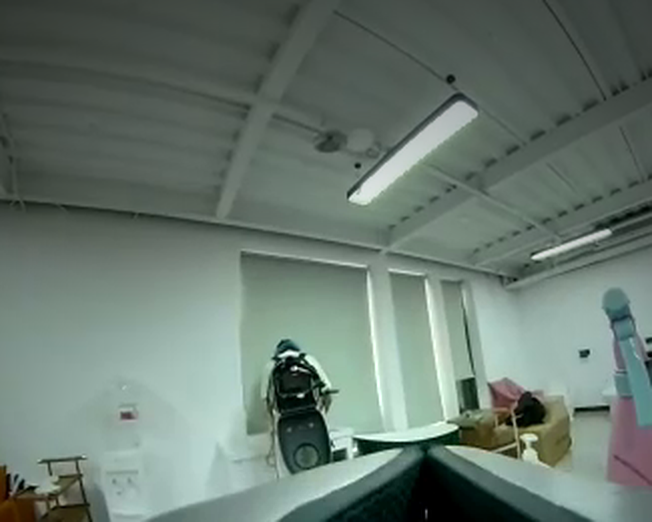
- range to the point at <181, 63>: 1.54 m.
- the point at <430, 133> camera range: 1.61 m.
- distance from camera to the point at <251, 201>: 2.91 m.
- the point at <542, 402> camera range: 2.43 m.
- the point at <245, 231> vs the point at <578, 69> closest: The point at <578, 69>.
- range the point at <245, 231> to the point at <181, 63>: 1.72 m.
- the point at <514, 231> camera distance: 3.53 m.
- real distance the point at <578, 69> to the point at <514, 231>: 2.58 m.
